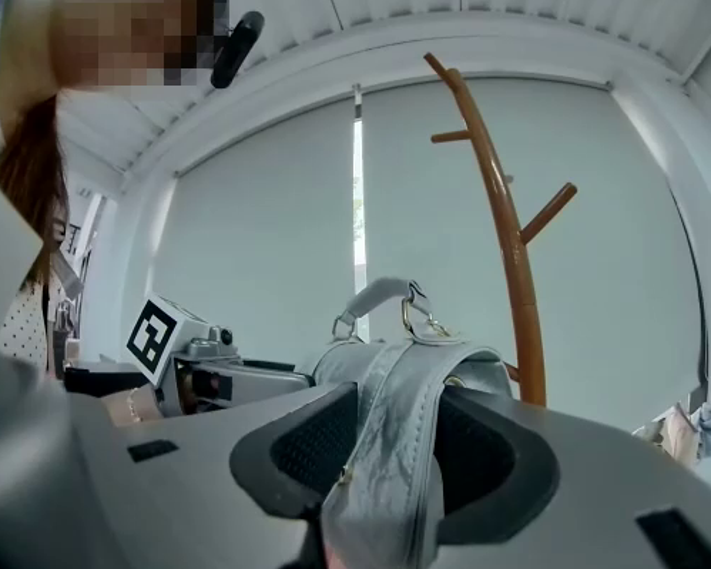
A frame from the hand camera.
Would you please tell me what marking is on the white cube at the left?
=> It has a black and white square marker pattern on it.
Kindly provide the distance between the spot at <545, 117> and the coat rack at <497, 223>. In centimeters, please.
=> 115.7
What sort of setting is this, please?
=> An indoor room with pale blinds
Depth reading at the coat rack at <497, 223> (centimeters)?
=> 23.8
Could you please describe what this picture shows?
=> A wide-angle view from a gripper shows a silvery-grey bag with a handle held up close, with a brown wooden coat stand, pale blinds and a partly visible person with a blurred face around it.
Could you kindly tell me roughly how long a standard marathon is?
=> About 42.2 kilometres
Determine whether the spot at <401, 253> is positioned at a distance of less than 60 cm from the camera. True or false?
=> False
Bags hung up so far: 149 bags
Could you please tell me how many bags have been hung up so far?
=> 149 bags have been hung up so far.
Which is farther away in this picture, the spot at <361, 104> or the spot at <485, 409>?
=> spot at <361, 104>
